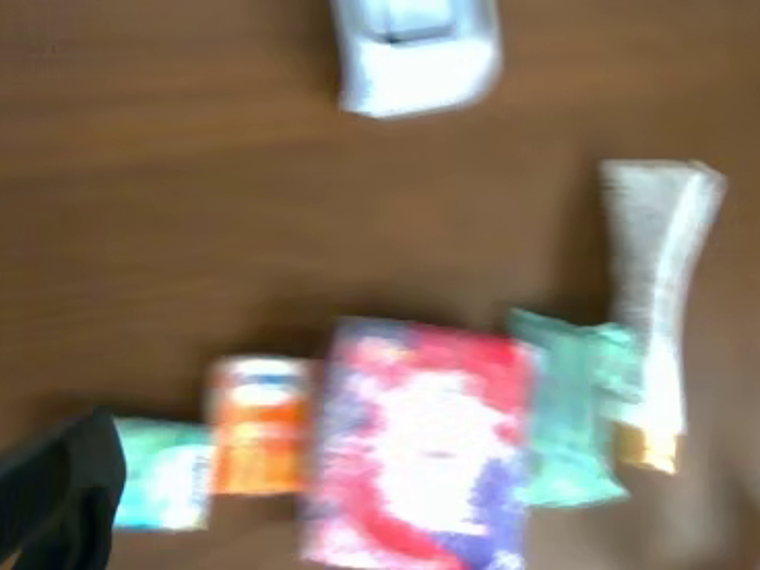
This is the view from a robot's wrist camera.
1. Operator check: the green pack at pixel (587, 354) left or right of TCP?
Right
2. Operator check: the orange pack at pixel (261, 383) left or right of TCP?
Left
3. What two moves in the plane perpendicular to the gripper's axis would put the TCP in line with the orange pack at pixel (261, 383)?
11.6 cm to the left, 19.8 cm down
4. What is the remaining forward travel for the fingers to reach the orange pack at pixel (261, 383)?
23.5 cm
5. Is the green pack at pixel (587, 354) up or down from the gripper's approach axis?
Down
